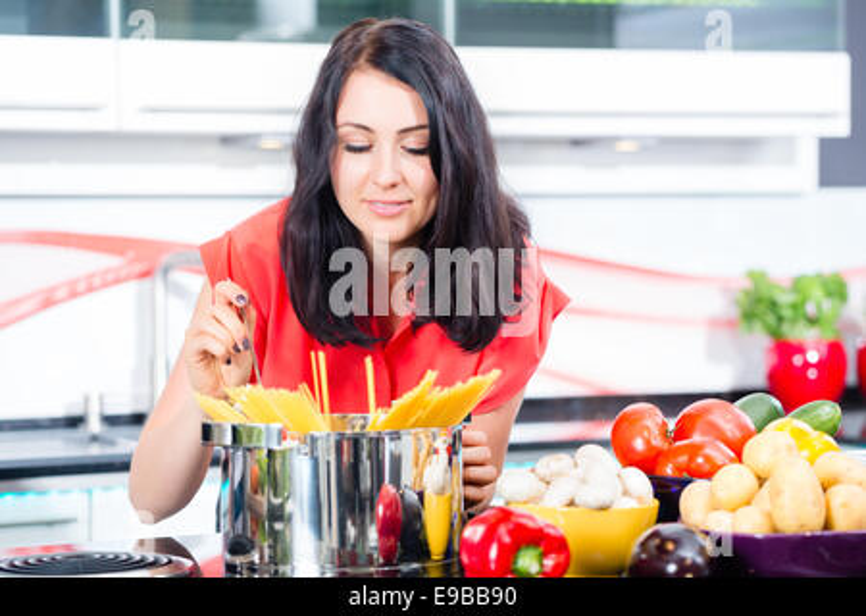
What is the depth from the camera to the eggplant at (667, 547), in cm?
152.4
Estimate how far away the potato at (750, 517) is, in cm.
163.7
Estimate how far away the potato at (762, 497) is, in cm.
165.7
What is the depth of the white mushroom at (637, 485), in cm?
170.2
